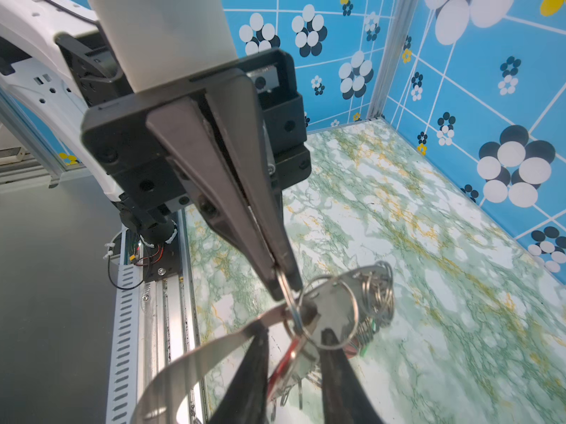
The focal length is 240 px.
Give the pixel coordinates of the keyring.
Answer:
(192, 366)

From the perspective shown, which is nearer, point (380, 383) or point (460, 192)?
point (380, 383)

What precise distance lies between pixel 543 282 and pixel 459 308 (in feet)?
0.684

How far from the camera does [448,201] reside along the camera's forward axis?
0.606 metres

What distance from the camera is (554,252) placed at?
1.625 feet

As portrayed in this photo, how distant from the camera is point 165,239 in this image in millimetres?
514

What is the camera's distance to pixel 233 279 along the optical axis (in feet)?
1.588

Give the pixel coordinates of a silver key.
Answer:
(330,315)

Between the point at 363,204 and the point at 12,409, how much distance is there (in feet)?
2.285

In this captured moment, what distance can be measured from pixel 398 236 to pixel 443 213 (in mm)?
147

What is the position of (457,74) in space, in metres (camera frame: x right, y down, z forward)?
(0.459, -0.341, 0.598)

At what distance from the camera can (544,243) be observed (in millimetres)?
509

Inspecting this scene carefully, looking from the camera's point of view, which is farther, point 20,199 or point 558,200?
point 20,199

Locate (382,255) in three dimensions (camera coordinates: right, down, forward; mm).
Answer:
(219, 89, 512)

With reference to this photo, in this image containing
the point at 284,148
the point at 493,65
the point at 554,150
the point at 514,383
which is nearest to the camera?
the point at 284,148

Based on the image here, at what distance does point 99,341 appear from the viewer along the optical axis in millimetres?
420

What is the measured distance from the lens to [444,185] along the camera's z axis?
64.1cm

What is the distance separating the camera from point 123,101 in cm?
10.8

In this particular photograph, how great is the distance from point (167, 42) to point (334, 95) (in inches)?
31.55

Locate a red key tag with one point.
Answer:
(286, 361)
